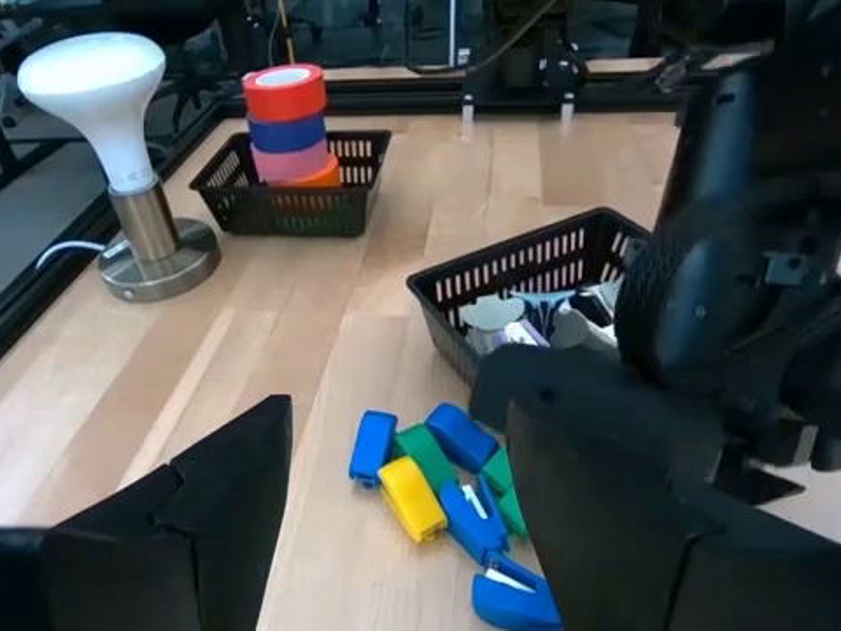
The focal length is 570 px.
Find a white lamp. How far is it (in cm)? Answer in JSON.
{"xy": [88, 77], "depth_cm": 35.5}
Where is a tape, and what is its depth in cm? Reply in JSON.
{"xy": [282, 88], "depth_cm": 42.1}
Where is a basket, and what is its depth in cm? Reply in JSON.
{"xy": [256, 209], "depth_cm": 47.7}
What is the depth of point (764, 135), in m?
0.16
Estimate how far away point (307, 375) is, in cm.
36.7
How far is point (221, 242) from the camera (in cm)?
50.1
